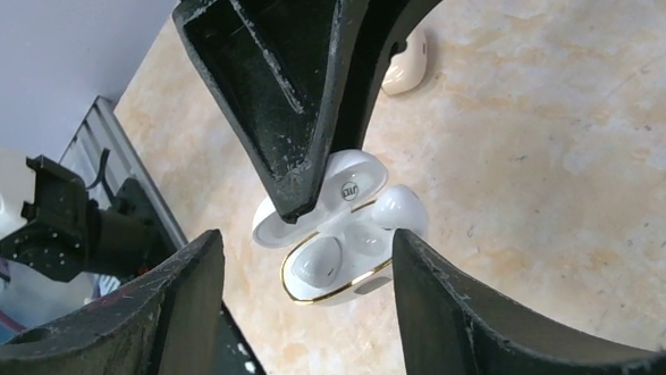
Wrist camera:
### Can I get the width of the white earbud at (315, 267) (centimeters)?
About 1.4 cm.

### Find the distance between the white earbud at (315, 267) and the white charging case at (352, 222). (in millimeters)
They're about 20 mm apart.

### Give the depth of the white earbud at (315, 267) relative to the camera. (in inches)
Somewhere near 6.6 in.

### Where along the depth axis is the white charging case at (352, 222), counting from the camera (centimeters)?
About 16.7 cm.

